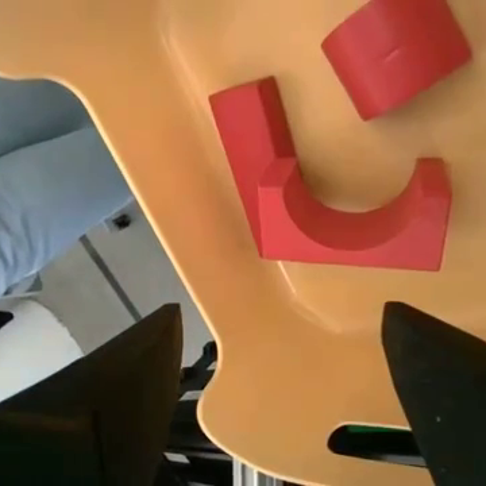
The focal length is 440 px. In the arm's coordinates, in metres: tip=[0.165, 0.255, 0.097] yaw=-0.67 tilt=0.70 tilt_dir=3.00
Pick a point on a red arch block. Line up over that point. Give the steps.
Red arch block: at (355, 249)
Going straight down, the gripper lands at: (407, 172)
Gap right in the picture: about -0.004 m
Gap up in the picture: about -0.020 m
Picture right, in the arm's axes = (cos(yaw), sin(yaw)) = (cos(-0.67), sin(-0.67)) = (0.784, -0.621)
Picture up, in the arm's axes = (-sin(yaw), cos(yaw)) = (0.621, 0.784)
Move = gap right * picture right + gap up * picture up = -0.004 * (0.784, -0.621) + (-0.020) * (0.621, 0.784) = (-0.016, -0.013) m
New position = tip + move = (0.165, 0.255) + (-0.016, -0.013) = (0.149, 0.242) m
Length of the move = sqrt((-0.016)^2 + (-0.013)^2) = 0.021 m
Lined up before moving (within 0.02 m)? 0.021 >= 0.02, so no
